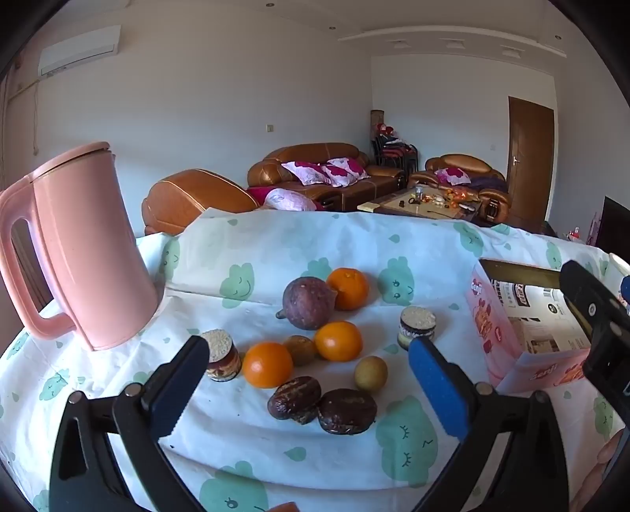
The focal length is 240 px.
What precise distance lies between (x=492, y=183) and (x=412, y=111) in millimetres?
1990

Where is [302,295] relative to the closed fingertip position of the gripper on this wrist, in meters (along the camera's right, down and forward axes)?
(-0.005, -0.012, 0.076)

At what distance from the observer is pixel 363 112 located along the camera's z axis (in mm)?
3655

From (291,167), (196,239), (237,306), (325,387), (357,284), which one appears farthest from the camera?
(291,167)

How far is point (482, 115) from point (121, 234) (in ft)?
15.330

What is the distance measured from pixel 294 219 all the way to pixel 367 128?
179.12 inches

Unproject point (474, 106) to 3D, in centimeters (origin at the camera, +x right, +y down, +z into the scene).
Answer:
(279.5, -274.6, 260.7)

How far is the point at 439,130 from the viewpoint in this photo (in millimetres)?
3242

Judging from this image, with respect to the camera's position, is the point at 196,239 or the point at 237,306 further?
the point at 196,239

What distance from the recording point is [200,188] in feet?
3.521

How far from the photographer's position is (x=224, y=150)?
218.6cm

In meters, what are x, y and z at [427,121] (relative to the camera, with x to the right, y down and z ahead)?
(2.119, -2.633, 3.299)

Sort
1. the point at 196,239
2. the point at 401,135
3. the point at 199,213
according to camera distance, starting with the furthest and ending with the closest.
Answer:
the point at 401,135 → the point at 199,213 → the point at 196,239

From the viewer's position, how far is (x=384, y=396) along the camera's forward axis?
157mm

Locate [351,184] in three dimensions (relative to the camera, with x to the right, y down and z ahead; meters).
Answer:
(0.490, -0.963, 2.577)

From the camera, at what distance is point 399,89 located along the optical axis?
3.314 meters

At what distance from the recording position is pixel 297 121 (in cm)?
273.5

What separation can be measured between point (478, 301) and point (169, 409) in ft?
0.893

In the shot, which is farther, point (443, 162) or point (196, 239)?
point (443, 162)

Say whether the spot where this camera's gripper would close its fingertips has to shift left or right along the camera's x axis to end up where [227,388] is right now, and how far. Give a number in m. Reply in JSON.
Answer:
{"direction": "left", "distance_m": 0.064}

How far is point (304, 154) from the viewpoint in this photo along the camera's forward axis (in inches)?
104.84

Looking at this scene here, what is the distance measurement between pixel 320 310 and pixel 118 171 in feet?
7.324

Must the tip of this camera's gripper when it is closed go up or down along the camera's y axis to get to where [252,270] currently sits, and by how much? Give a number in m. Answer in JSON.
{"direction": "up", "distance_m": 0.034}

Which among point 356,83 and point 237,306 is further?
point 356,83

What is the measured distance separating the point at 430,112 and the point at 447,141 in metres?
0.603

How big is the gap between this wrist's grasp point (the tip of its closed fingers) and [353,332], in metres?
0.068

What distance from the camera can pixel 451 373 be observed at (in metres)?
0.068
